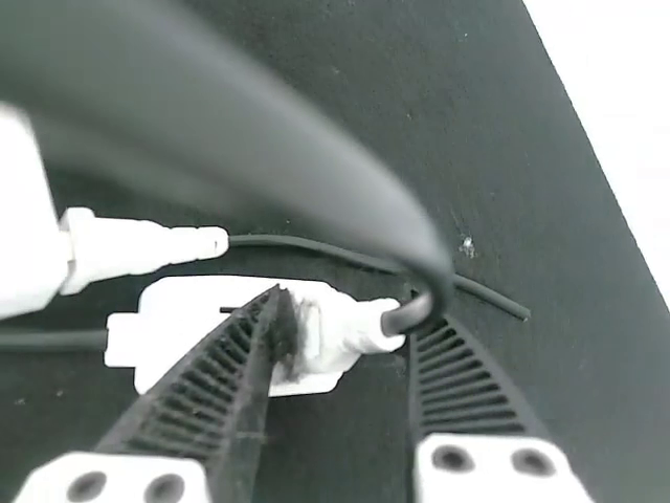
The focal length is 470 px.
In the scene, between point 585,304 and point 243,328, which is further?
point 585,304

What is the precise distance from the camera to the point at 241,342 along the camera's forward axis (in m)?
0.111

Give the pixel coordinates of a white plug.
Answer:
(361, 324)

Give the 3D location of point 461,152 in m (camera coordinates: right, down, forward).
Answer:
(0.068, -0.048, 0.247)

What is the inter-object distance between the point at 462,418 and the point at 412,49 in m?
0.205

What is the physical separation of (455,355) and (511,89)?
22.2 cm

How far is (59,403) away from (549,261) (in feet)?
0.785

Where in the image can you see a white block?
(179,326)

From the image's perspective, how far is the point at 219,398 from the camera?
9.3cm

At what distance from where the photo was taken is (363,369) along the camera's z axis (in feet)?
0.639

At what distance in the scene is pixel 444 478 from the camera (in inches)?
2.86

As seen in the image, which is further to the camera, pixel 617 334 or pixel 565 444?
pixel 617 334

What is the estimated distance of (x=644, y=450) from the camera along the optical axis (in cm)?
27.6

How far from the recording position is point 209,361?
0.101 m

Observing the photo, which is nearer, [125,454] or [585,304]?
[125,454]

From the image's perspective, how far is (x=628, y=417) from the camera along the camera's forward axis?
274 millimetres

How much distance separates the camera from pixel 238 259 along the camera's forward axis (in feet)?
0.586

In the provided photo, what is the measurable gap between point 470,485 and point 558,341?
212 millimetres

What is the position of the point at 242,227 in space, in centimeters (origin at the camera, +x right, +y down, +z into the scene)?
(-3.4, -0.6, 18.4)
